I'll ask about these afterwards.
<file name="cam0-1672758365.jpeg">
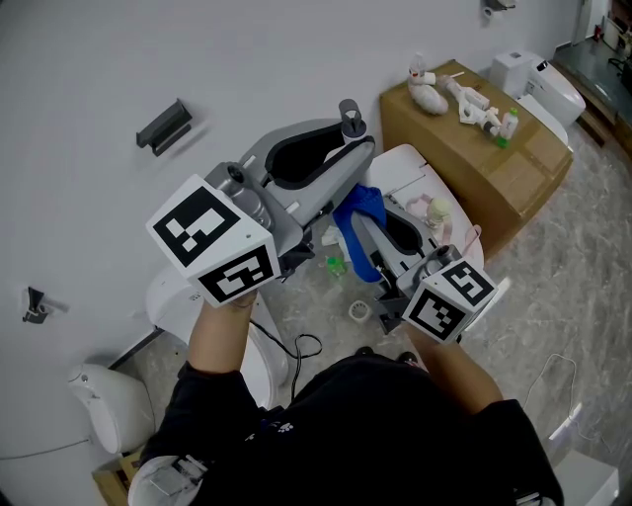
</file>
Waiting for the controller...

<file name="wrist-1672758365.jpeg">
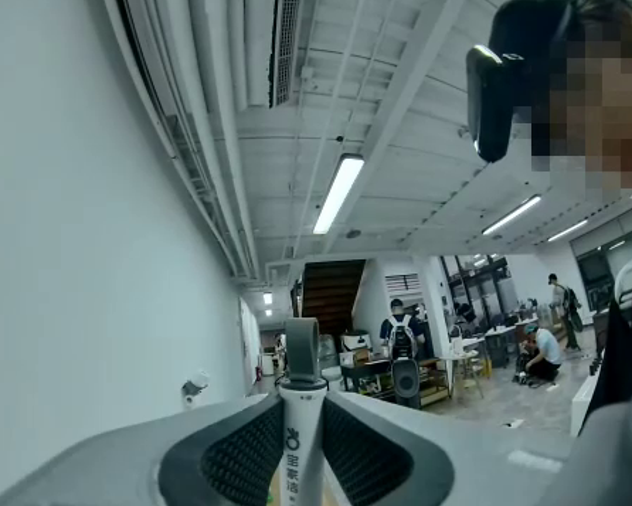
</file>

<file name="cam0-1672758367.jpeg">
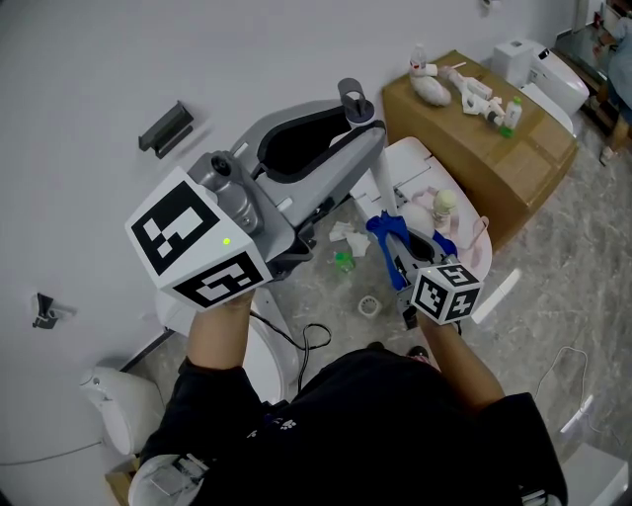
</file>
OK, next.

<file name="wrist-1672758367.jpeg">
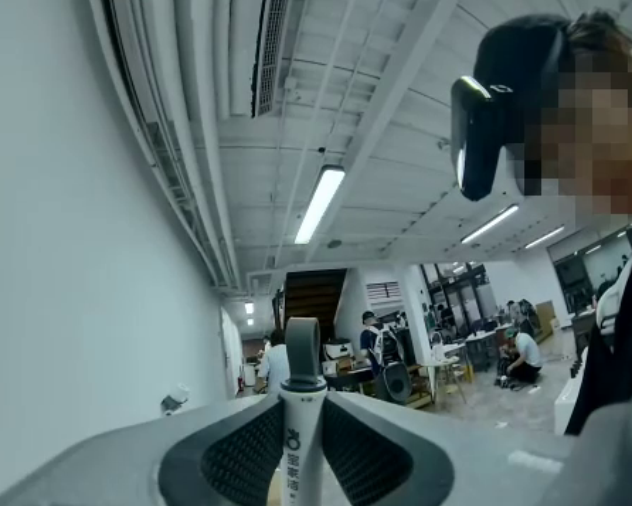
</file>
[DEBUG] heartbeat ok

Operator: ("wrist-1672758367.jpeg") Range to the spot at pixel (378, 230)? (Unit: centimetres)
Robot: That's 357 centimeters.
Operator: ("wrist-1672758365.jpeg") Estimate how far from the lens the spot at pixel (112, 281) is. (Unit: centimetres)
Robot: Somewhere near 70 centimeters.
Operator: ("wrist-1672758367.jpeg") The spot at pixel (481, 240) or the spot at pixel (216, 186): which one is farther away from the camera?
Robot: The spot at pixel (481, 240) is deeper.
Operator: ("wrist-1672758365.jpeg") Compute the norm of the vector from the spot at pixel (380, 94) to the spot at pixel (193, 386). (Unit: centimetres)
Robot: They're about 257 centimeters apart.
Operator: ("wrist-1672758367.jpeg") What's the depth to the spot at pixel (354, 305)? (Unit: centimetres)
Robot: I'd estimate 416 centimeters.
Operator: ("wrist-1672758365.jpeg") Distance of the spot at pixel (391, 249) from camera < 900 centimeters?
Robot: Yes.
